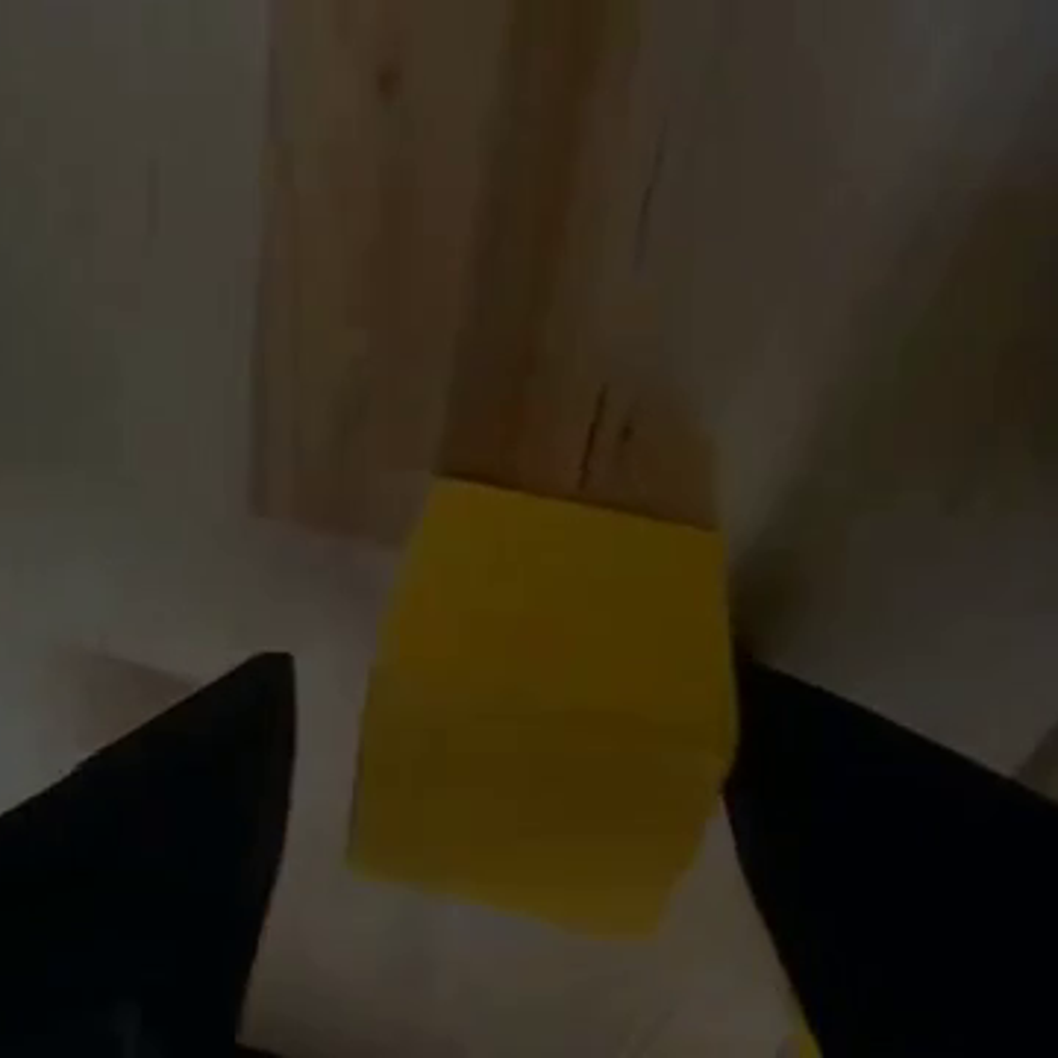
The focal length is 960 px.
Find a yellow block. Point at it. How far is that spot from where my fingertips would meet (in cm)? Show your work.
Where the fingertips would meet: pixel (518, 704), depth ~ 11.0 cm
Yellow block: pixel (551, 709), depth ~ 7.7 cm
Ahead = object depth - fingertip depth = 7.7 - 11.0 = -3.3 cm
Right of the fingertips ~ 0.0 cm
Down from the fingertips ~ -0.5 cm
Straight-line distance = sqrt(ahead**2 + right**2 + down**2) = sqrt((-3.3)**2 + 0.0**2 + (-0.5)**2) = 3.3 cm
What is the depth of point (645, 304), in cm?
8.4
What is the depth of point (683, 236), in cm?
8.0
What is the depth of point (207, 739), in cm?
8.2
